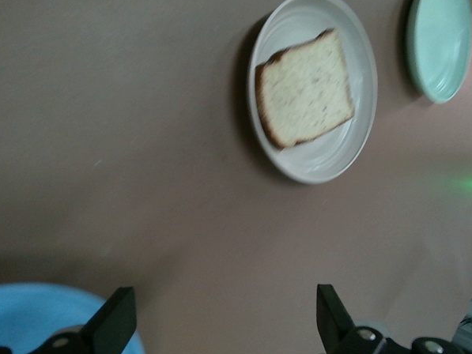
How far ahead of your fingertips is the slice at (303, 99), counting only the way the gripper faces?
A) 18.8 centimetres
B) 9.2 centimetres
A
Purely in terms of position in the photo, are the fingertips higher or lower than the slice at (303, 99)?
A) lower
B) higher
A
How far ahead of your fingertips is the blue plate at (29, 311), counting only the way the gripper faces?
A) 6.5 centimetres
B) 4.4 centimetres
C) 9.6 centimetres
B
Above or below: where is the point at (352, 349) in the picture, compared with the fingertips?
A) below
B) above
A
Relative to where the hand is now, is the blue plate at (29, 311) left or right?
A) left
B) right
A
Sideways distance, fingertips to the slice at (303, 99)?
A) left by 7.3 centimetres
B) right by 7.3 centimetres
B
